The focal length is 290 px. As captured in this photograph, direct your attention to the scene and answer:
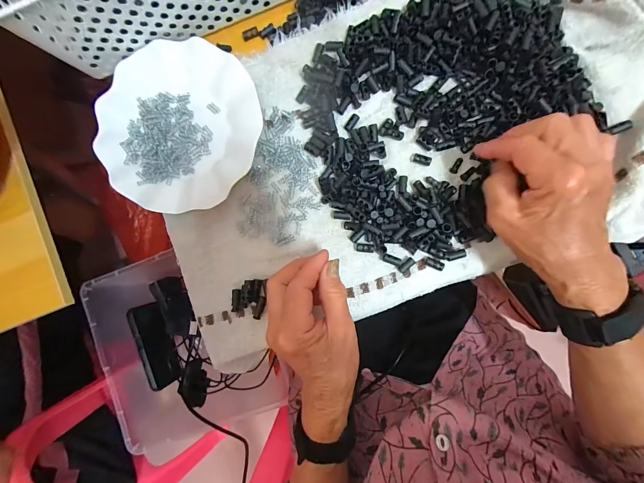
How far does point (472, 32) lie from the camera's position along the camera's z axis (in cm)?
28.6

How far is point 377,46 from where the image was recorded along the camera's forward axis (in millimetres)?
303

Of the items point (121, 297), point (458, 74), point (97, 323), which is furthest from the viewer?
point (121, 297)

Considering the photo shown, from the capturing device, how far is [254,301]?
316 millimetres

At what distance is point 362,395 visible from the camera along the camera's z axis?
358 mm

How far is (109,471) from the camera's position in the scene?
1.529 ft

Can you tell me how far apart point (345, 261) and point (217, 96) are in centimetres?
23.3

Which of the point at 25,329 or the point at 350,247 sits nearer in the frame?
the point at 350,247

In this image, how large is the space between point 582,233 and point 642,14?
0.775ft

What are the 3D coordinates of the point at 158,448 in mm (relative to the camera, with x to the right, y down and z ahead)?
(-322, 408, 577)

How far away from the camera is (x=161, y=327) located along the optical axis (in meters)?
0.59

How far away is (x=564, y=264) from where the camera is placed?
219 millimetres

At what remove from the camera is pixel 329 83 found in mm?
309

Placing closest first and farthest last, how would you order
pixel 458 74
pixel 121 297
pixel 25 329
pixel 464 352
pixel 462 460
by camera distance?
1. pixel 462 460
2. pixel 458 74
3. pixel 464 352
4. pixel 25 329
5. pixel 121 297

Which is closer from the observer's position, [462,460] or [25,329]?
[462,460]

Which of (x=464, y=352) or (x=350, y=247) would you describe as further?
(x=464, y=352)

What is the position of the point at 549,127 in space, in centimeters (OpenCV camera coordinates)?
(17.7, -8.9, 22.8)

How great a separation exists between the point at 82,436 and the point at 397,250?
1.789ft

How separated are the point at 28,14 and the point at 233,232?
25.2cm

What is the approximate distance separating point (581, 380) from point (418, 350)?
0.17 metres

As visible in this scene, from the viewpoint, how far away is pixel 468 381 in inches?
13.25

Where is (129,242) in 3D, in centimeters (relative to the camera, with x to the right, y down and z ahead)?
(-45.6, 0.2, 69.4)

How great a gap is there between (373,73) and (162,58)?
234 millimetres
